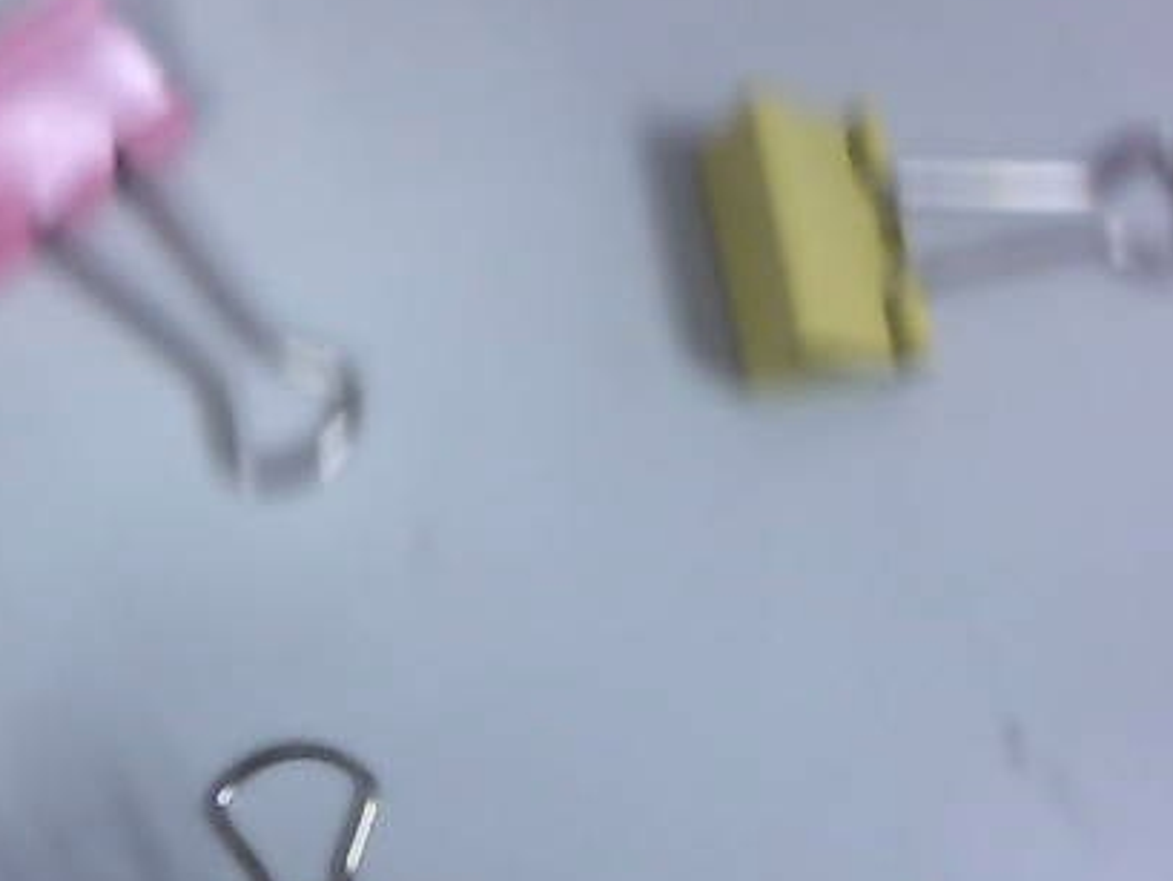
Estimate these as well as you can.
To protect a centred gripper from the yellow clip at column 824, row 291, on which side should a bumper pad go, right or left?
right
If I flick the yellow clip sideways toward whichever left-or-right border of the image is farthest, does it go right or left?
left
